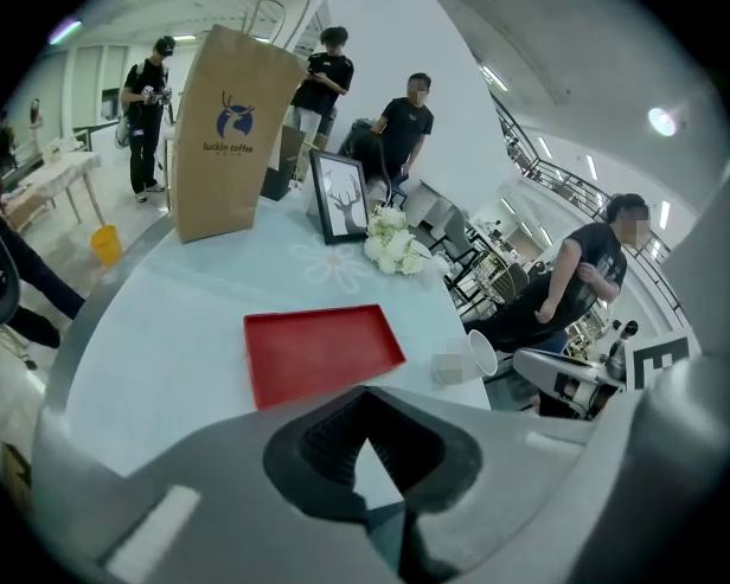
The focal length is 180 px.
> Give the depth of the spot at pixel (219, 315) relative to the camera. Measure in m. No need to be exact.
0.17
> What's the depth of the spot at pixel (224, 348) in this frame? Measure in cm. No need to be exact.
16
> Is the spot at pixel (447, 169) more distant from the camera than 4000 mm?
No.
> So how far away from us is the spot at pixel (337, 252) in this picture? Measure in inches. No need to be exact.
14
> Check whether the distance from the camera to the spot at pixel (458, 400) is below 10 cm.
No.
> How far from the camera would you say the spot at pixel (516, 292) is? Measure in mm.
1276
